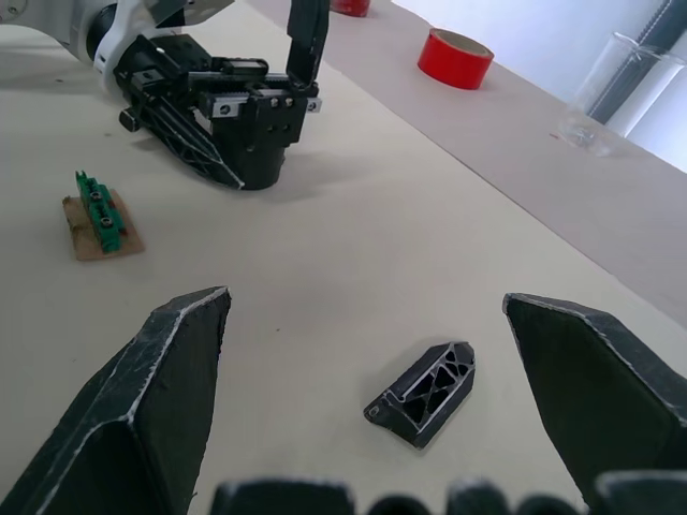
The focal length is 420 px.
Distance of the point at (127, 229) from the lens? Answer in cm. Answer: Approximately 21.8 cm.
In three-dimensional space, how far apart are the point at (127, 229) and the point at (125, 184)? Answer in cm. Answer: 4.0 cm or so.
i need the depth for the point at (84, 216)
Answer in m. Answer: The depth is 0.215 m.
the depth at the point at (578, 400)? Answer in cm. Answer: Approximately 7.7 cm.
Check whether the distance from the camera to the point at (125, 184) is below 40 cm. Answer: yes
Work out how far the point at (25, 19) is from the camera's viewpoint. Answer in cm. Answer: Somewhere near 27.8 cm.
